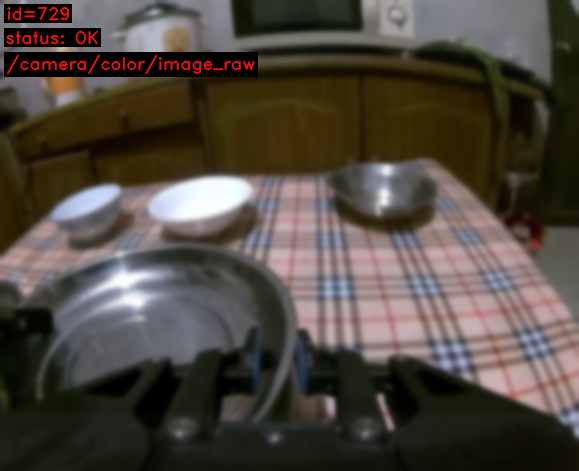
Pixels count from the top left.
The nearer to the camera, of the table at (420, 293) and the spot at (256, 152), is the table at (420, 293).
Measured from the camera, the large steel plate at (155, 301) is 21.4 cm away.
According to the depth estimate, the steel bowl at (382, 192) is 51.2 cm from the camera.
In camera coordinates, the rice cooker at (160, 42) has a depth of 76.2 cm.
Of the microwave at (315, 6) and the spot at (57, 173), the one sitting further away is the spot at (57, 173).
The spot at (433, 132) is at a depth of 68.7 cm.
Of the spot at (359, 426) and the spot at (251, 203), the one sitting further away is the spot at (251, 203).
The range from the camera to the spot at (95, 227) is 41.8 cm.
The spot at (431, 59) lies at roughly 75.4 cm from the camera.
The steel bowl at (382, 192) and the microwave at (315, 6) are 52.2 cm apart.
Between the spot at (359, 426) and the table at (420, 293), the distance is 29.2 cm.
